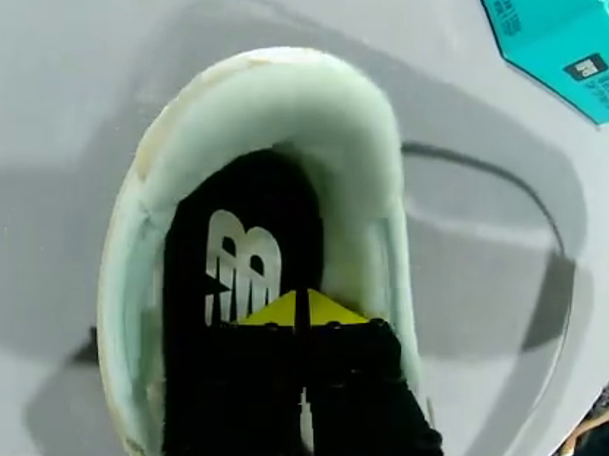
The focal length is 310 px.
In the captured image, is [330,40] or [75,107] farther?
[330,40]

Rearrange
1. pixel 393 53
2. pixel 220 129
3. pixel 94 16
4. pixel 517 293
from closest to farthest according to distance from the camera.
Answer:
pixel 220 129 → pixel 94 16 → pixel 393 53 → pixel 517 293

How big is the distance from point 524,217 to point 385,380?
0.807ft

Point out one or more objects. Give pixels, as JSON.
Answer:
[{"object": "black insole", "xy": [230, 268]}, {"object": "padded collar", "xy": [253, 85]}]

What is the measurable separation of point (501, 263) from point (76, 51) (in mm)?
335

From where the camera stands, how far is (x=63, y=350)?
0.390 ft

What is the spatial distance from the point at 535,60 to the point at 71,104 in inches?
16.00

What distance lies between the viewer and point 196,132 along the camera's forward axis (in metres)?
0.071

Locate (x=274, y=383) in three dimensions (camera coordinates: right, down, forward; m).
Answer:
(-0.007, 0.039, 0.070)

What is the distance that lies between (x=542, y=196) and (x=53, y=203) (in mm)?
391

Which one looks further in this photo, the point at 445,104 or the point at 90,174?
the point at 445,104

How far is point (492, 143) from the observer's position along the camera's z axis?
0.221 m

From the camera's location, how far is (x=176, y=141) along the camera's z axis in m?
0.069

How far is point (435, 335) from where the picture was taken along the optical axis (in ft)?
0.631

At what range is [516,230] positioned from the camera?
0.227 meters

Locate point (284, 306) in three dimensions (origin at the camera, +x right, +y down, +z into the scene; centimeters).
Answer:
(-0.6, 2.6, 9.9)

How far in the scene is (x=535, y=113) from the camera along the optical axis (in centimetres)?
25.4

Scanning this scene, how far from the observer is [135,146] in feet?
0.444
